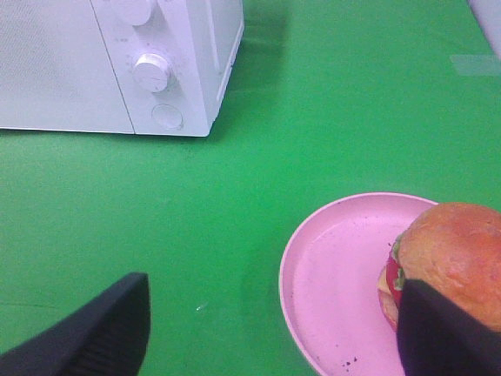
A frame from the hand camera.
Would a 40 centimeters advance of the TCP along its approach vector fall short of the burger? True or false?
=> False.
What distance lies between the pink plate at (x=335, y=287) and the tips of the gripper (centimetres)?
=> 28.9 centimeters.
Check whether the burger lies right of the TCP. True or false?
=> True.
